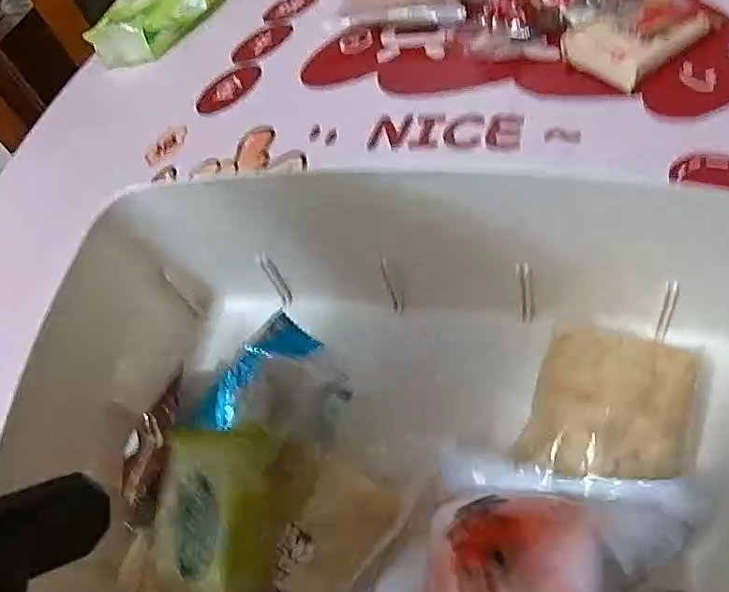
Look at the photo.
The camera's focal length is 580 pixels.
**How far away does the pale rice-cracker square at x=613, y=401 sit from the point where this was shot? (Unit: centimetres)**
19 centimetres.

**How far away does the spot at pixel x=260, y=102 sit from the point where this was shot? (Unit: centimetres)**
42 centimetres.

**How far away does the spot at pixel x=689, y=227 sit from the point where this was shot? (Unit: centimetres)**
18 centimetres.

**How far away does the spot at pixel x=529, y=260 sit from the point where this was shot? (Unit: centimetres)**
22 centimetres.

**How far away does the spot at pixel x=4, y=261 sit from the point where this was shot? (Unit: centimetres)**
44 centimetres.

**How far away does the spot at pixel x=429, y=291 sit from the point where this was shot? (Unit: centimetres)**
26 centimetres.

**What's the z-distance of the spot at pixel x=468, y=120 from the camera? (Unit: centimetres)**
34 centimetres.

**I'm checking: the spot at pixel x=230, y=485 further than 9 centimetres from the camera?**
Yep.

